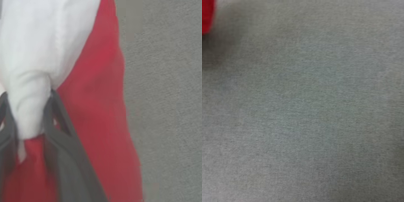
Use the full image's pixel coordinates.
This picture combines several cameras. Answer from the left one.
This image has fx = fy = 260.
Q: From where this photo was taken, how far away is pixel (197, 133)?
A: 32.3 centimeters
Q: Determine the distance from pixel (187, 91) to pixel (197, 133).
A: 4.9 centimeters
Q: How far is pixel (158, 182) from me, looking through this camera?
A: 30.7 centimeters
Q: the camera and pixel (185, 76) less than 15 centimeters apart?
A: no
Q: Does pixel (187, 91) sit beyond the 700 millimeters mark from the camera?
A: no
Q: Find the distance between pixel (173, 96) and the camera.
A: 33.4 centimeters
